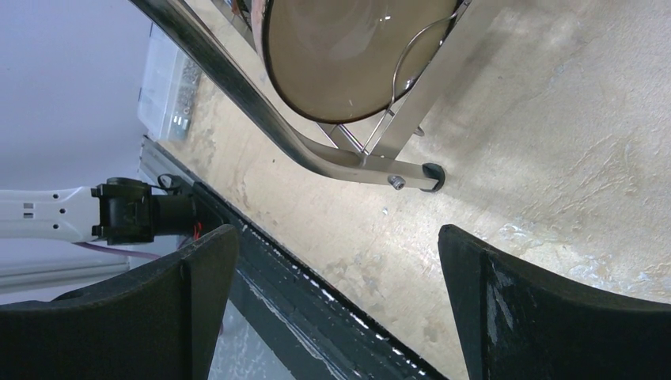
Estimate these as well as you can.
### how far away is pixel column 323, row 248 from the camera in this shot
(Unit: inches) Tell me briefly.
Around 14.2 in.

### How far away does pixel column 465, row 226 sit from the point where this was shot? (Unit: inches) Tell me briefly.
Somewhere near 10.2 in.

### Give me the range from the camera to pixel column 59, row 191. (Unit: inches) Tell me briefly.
Around 15.6 in.

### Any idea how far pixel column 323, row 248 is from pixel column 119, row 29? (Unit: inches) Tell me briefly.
Close to 23.4 in.

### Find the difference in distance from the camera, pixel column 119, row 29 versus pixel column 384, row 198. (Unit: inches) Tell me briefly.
Pixel column 119, row 29 is 12.4 in farther back.

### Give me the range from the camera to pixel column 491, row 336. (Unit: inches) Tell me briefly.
The camera is 3.9 in from pixel column 491, row 336.

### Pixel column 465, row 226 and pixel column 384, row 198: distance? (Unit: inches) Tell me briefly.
About 3.0 in, straight-line.

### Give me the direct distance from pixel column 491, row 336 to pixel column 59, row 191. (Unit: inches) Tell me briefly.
Straight line: 18.9 in.

